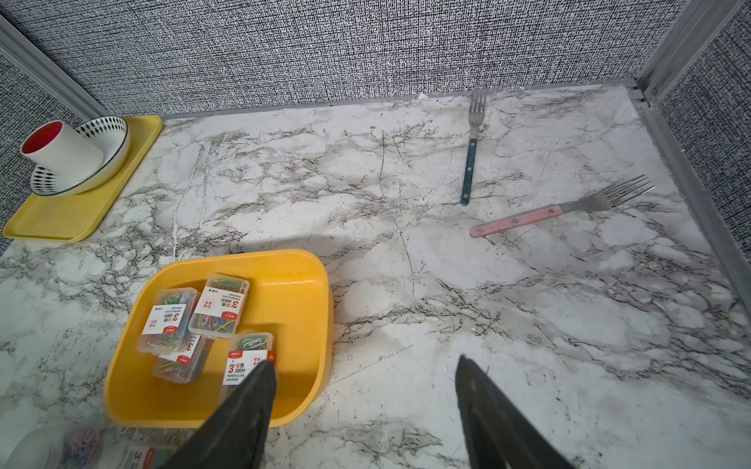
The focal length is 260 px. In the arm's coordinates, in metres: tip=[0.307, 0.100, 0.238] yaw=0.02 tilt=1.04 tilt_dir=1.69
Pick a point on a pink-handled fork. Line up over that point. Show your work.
Pink-handled fork: pixel (616, 194)
Going straight down, the gripper lands at: (401, 398)
Gap right in the picture ~ 0.302 m
Gap up in the picture ~ 0.221 m
Picture right, in the arm's axes = (cos(yaw), sin(yaw)) = (cos(0.02), sin(0.02)) = (1.000, 0.020)
Picture up, in the arm's axes = (-sin(yaw), cos(yaw)) = (-0.020, 1.000)
Move = gap right * picture right + gap up * picture up = 0.302 * (1.000, 0.020) + 0.221 * (-0.020, 1.000) = (0.298, 0.227) m
Target = tip + move = (0.307, 0.100) + (0.298, 0.227) = (0.605, 0.327) m
Distance to move = sqrt(0.298**2 + 0.227**2) = 0.375 m
Lined up before the move (within 0.02 m)? 0.375 >= 0.02, so no
